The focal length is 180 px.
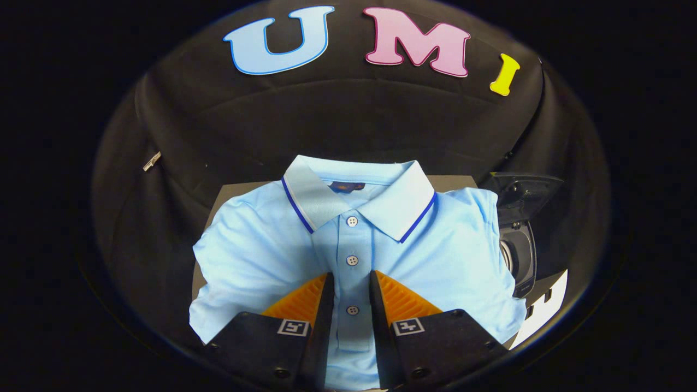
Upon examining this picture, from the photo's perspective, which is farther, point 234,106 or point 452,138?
point 452,138

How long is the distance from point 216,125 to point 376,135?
625 mm

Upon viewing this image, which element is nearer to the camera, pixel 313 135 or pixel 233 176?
pixel 313 135

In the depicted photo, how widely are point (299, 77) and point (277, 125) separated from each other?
21.7 cm

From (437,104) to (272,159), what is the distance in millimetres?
687

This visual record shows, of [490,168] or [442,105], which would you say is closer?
[442,105]

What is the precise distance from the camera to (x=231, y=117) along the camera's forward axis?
45.9 cm

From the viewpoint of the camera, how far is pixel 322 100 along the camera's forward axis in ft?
1.567

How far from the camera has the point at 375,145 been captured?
64.8cm

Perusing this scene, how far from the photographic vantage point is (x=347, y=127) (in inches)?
22.71

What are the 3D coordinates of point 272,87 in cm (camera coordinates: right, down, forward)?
(-24.0, -39.0, 40.6)

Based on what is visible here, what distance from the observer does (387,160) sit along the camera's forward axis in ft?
2.328

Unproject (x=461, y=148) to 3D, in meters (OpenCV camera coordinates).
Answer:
(0.498, -0.245, 0.637)

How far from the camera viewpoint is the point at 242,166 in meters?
0.675

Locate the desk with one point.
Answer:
[453, 182]

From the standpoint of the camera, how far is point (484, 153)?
0.638 meters

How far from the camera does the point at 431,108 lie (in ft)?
1.641

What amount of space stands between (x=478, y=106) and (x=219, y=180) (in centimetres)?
125.2
